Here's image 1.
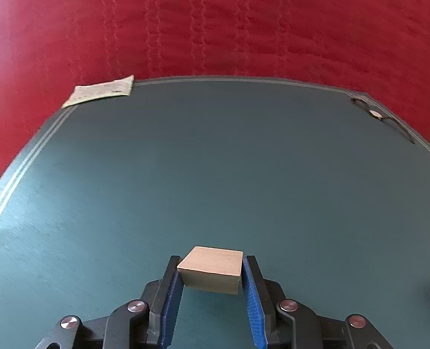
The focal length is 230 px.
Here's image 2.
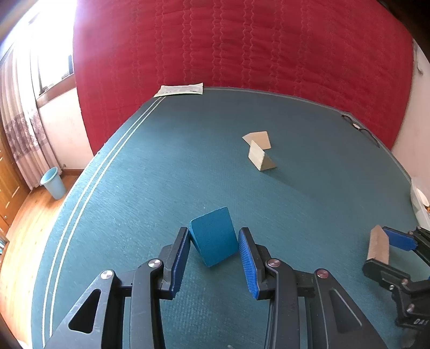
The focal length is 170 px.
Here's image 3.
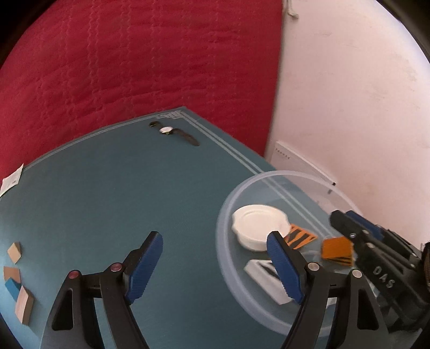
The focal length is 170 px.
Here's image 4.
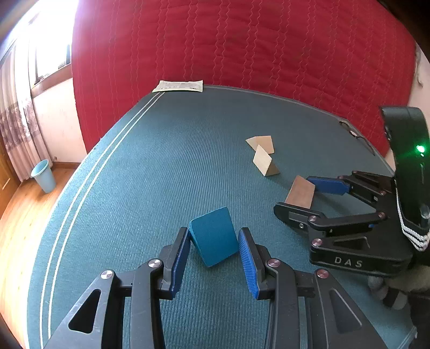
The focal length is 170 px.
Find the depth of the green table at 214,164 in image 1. roughly 23.7 cm
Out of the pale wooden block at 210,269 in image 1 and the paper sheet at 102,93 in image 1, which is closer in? the pale wooden block
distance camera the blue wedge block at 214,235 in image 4 roughly 11.3 cm
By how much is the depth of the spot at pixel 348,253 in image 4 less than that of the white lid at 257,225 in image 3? 10.0 cm
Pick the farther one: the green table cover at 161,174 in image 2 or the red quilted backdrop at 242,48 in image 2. the red quilted backdrop
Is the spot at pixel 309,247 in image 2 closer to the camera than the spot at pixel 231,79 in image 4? yep
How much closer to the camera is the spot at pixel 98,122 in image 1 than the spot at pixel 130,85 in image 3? 7.7 cm
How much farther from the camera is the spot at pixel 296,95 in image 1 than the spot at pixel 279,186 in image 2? 24.8 cm
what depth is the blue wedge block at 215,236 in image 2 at roughly 11.3 cm
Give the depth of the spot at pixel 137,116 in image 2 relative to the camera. roughly 31.8 cm
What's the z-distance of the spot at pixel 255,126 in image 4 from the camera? roughly 29.0 cm
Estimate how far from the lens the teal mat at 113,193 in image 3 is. roughly 23.0 cm
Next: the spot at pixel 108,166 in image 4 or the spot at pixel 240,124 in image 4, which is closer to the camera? the spot at pixel 108,166 in image 4
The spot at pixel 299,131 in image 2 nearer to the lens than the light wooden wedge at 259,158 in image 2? nope
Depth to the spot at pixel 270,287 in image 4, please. roughly 6.5 cm
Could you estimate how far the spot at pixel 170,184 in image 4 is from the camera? roughly 17.4 cm
